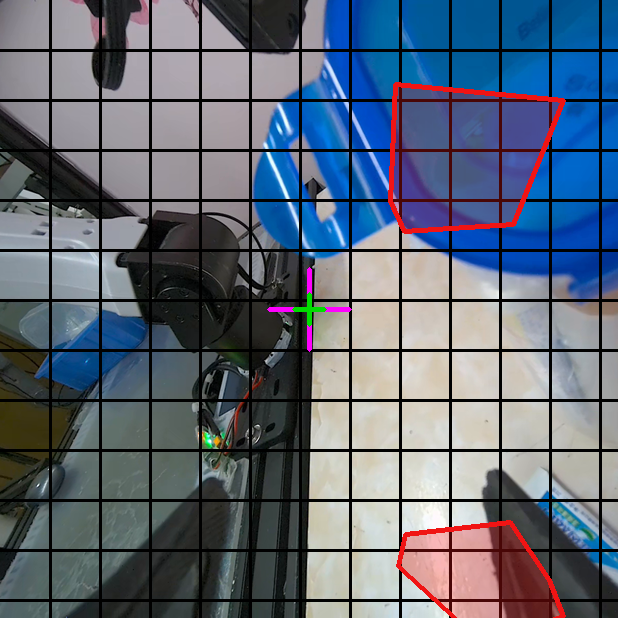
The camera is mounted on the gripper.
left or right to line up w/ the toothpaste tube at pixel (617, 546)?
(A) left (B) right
B
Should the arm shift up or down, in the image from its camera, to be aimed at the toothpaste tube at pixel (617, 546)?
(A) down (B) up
A
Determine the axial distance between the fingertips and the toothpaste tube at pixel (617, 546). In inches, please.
0.7 inches
